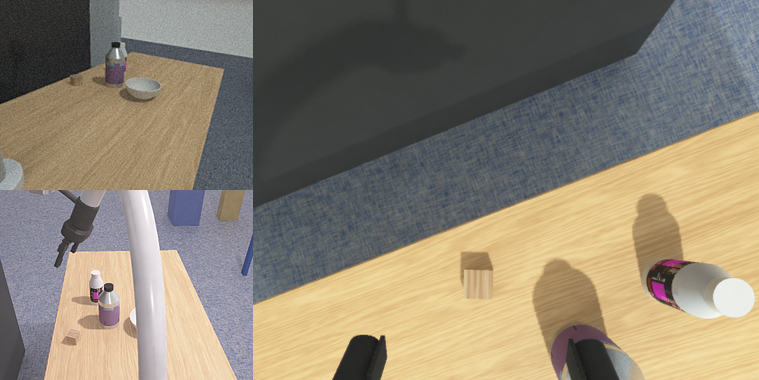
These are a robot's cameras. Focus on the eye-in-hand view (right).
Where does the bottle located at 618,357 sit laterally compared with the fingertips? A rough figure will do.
5 inches right

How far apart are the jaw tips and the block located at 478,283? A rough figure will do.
Approximately 10 inches

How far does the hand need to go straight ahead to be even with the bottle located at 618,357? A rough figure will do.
Approximately 5 inches

